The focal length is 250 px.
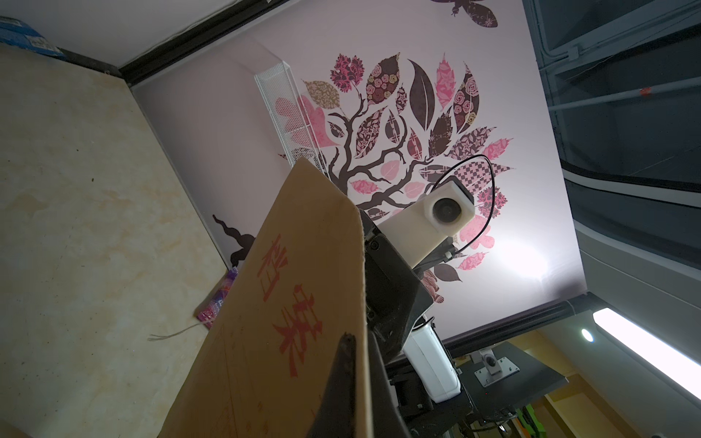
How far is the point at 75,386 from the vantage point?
31.1 cm

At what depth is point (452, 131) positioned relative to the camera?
2.159 feet

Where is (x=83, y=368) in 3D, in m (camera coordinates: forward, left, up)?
(0.325, 0.357, -0.196)

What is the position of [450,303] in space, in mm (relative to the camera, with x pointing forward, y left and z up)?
(768, -305, -272)

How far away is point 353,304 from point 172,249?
22.79 inches

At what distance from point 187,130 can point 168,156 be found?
0.089 m

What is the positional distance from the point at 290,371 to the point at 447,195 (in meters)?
0.154

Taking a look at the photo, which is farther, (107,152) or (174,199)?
(174,199)

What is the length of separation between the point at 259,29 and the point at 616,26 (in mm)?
2666

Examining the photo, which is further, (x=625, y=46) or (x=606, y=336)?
(x=625, y=46)

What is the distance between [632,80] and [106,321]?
3493 mm

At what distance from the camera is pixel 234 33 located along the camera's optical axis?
603 mm

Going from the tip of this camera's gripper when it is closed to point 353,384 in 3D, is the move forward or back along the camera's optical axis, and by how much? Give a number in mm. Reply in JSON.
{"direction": "back", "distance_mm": 26}

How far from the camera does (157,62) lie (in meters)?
0.592

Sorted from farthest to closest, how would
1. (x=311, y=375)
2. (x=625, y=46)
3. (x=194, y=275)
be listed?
(x=625, y=46)
(x=194, y=275)
(x=311, y=375)

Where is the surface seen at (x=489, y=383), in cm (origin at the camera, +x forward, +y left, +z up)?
(71.7, -39.8, -47.3)

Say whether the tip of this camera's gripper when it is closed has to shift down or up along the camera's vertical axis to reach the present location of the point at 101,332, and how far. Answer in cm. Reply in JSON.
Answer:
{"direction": "down", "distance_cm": 11.5}

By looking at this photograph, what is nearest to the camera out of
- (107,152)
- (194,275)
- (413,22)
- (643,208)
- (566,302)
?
(107,152)

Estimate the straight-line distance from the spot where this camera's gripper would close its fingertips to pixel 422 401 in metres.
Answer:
0.428

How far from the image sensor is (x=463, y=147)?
0.665 m

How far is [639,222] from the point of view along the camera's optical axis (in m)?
2.142

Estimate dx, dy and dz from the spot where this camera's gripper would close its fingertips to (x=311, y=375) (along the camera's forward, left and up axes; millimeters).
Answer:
(0, 16, -10)

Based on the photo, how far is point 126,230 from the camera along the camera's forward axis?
0.445 m

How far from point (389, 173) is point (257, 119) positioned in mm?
380

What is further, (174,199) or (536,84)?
(536,84)

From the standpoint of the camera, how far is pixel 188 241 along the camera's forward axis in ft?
1.885

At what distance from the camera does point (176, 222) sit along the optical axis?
1.833 feet
